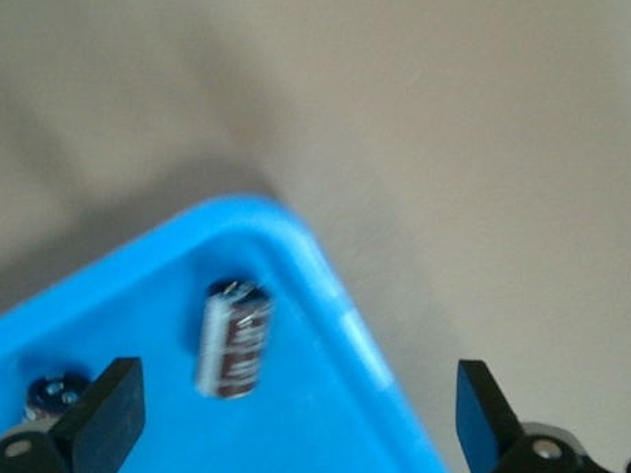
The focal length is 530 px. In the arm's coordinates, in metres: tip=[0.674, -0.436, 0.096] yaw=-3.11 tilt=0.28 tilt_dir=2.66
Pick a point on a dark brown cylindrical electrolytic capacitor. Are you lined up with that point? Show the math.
Dark brown cylindrical electrolytic capacitor: at (239, 306)
Where the gripper would land: (266, 284)
Offset right in the image ~ -0.013 m
Offset up in the image ~ -0.003 m
Image right, in the arm's axes = (cos(yaw), sin(yaw)) = (cos(-3.11), sin(-3.11)) = (-1.000, -0.032)
Image up, in the arm's axes = (-sin(yaw), cos(yaw)) = (0.032, -1.000)
Move = offset right * image right + offset up * image up = -0.013 * (-1.000, -0.032) + (-0.003) * (0.032, -1.000) = (0.013, 0.003) m
Target = tip + move = (0.674, -0.436) + (0.013, 0.003) = (0.687, -0.433) m
Distance to move = sqrt(0.013**2 + 0.003**2) = 0.013 m
Lined up (within 0.02 m)? 0.013 < 0.02, so yes
